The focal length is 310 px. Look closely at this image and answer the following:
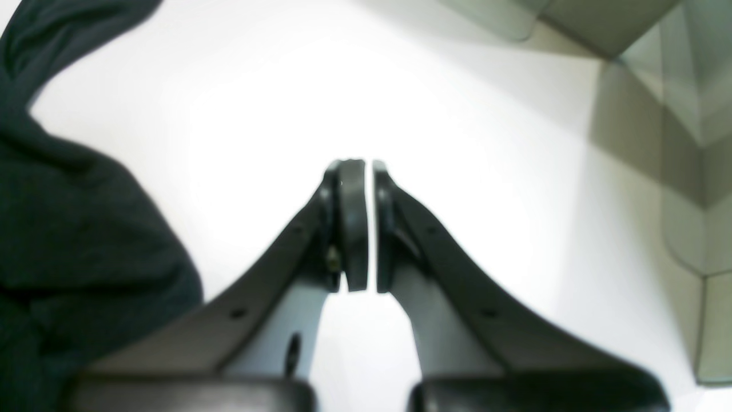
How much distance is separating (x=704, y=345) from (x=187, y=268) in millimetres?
440

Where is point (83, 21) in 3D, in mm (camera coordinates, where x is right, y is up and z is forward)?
(-214, 140, 233)

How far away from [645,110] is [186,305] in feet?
1.681

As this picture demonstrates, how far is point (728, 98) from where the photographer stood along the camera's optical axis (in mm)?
368

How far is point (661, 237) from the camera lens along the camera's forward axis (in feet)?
1.027

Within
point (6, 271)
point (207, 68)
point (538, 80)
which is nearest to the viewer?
point (6, 271)

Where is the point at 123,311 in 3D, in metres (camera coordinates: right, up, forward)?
(-0.142, -0.061, 0.181)

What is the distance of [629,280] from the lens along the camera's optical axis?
0.285 m

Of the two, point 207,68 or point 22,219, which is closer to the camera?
point 22,219

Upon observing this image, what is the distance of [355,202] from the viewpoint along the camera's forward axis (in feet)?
0.308

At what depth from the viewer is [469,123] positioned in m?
0.297

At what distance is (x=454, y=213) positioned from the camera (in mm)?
262

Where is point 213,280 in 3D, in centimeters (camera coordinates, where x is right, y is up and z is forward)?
(-9.9, -4.8, 20.0)

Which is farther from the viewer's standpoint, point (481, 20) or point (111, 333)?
point (481, 20)

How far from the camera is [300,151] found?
245mm

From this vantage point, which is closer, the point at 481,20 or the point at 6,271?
the point at 6,271

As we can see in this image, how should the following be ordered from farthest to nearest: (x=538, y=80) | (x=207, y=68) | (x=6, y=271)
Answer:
(x=538, y=80) > (x=207, y=68) > (x=6, y=271)

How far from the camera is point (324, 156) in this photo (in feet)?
0.817

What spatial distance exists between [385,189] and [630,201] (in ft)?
1.131

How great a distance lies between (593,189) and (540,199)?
0.225ft

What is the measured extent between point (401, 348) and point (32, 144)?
0.897ft

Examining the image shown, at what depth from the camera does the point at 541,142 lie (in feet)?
1.030

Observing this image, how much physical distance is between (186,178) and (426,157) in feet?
0.614
